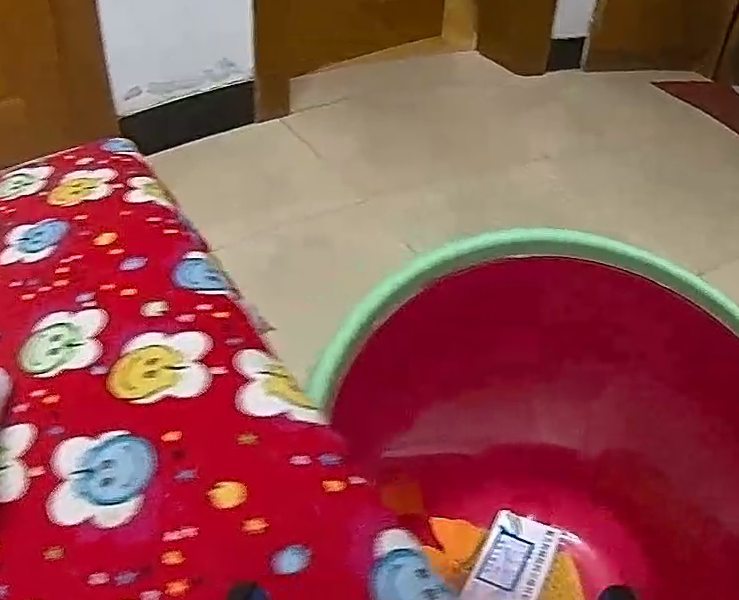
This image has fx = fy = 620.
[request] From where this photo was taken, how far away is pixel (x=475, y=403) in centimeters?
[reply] 36.4 centimeters
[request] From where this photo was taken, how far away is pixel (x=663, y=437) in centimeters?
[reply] 33.5 centimeters
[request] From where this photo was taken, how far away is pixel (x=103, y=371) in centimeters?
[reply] 21.6 centimeters
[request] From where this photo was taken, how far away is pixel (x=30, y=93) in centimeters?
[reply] 137.4 centimeters
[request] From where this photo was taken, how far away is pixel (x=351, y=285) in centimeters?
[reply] 110.7 centimeters
